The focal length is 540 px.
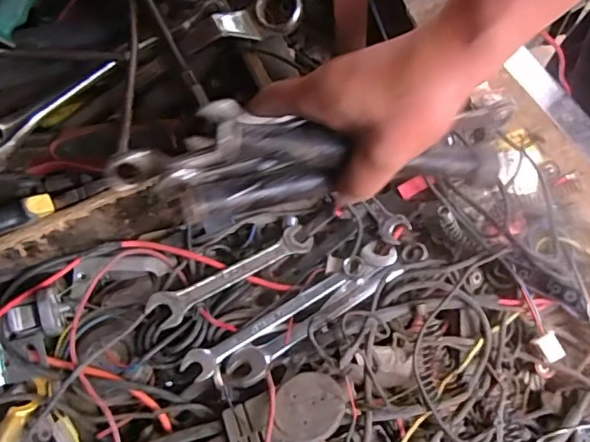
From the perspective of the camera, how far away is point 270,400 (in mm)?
384

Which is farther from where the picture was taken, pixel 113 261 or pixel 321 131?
pixel 113 261

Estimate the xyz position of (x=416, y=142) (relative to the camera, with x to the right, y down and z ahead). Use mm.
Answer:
(66, -43, 287)

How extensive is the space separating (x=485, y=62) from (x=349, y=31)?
0.099 m

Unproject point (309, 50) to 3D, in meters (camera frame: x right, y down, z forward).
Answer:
(0.015, -0.170, 0.533)

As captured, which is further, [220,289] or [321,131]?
[220,289]

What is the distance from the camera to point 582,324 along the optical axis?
1.453 feet

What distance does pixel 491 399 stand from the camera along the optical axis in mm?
408

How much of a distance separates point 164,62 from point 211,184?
0.603 feet

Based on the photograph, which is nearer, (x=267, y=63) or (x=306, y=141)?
(x=306, y=141)

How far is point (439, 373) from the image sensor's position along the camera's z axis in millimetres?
413

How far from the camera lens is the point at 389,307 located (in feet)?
1.362

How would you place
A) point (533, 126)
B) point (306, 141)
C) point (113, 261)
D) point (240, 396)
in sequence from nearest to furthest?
1. point (306, 141)
2. point (240, 396)
3. point (113, 261)
4. point (533, 126)

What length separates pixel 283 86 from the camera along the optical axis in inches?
12.50

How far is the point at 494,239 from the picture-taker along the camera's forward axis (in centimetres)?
42.4

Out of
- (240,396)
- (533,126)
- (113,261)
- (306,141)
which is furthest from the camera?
(533,126)

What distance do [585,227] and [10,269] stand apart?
0.483 metres

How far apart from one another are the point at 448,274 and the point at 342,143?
17.3cm

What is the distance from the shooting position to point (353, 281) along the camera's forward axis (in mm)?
444

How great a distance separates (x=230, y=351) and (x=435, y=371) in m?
0.157

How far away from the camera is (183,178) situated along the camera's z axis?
323 mm

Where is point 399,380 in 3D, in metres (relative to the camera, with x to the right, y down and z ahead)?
(0.082, 0.124, 0.422)
